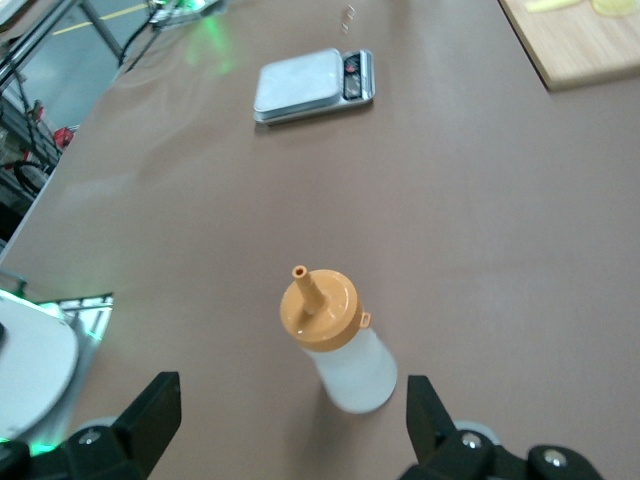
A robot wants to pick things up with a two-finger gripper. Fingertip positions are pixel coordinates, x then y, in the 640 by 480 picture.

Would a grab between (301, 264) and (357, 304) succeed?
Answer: Yes

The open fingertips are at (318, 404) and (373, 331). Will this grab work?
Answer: No

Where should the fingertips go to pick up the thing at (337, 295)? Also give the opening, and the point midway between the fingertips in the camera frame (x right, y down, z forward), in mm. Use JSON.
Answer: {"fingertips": [[284, 338], [343, 269]], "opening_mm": 58, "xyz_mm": [-5, 39, 245]}

